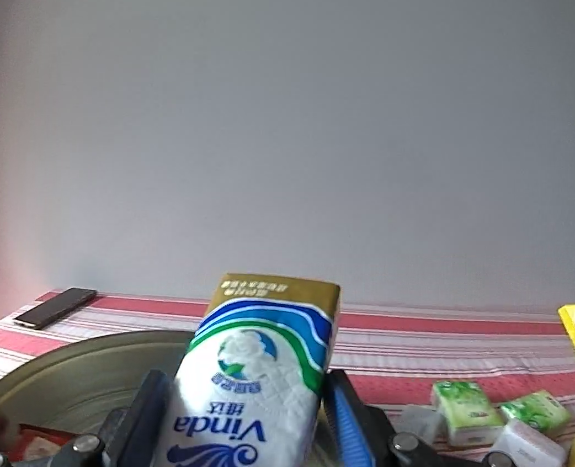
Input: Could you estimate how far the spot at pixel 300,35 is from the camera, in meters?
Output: I'd say 0.478 meters.
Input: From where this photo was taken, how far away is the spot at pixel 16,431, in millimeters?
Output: Around 167 millimeters.
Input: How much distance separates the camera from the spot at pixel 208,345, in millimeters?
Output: It's 113 millimeters away.
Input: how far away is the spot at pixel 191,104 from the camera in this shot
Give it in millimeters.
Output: Somewhere near 504 millimeters.
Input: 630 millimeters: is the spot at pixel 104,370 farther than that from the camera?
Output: Nope.
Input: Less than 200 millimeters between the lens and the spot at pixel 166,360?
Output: Nope.
